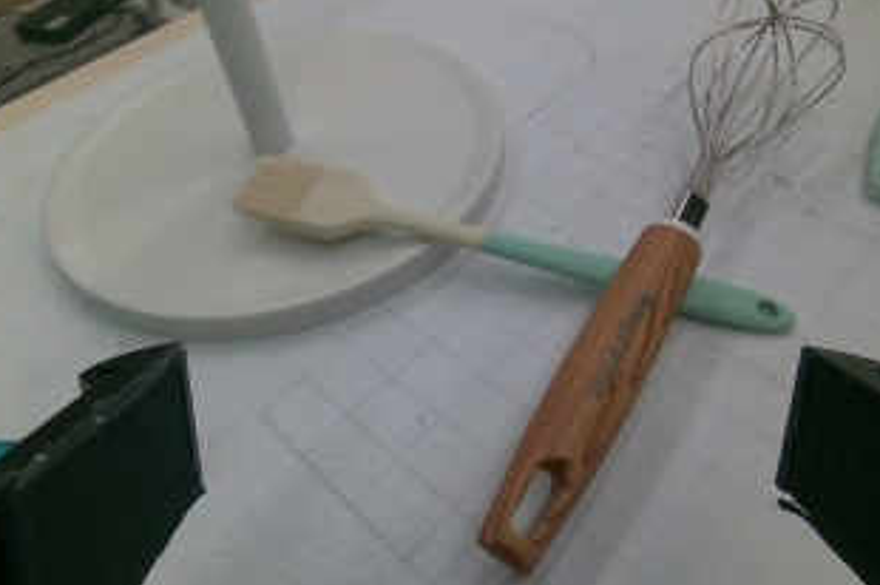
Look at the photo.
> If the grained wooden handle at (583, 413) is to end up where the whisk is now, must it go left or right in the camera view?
right
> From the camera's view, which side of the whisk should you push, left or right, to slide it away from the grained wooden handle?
left
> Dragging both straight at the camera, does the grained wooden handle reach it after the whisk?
no
